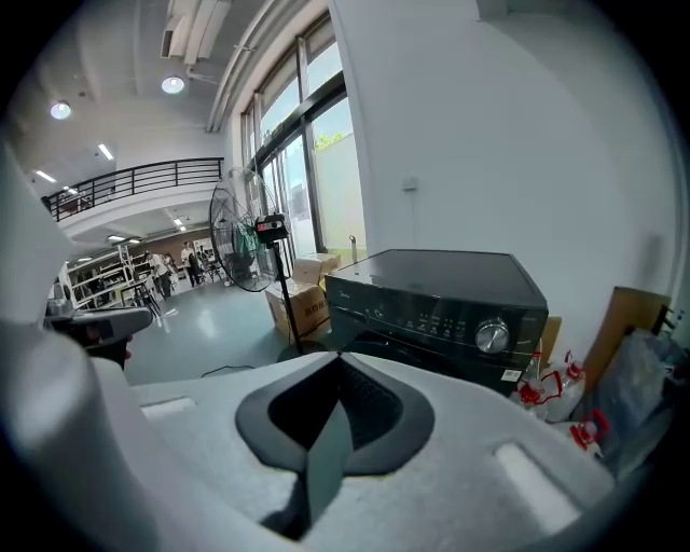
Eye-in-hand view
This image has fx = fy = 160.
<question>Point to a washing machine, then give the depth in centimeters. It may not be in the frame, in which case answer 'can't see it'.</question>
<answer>431,302, 30.0 cm</answer>
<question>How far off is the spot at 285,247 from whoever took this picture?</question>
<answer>Around 265.8 cm</answer>
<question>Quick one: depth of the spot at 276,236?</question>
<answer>Around 89.8 cm</answer>
